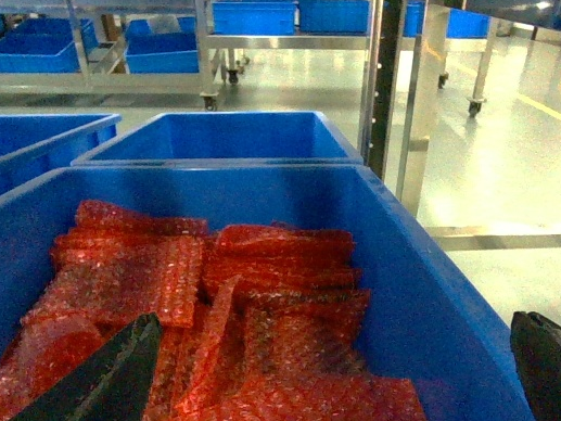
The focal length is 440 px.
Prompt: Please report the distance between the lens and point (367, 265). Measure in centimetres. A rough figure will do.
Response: about 39 centimetres

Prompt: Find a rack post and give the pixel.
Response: (384, 74)

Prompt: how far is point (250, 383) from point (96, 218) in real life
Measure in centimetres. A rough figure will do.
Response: about 26 centimetres

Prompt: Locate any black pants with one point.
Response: not in this picture

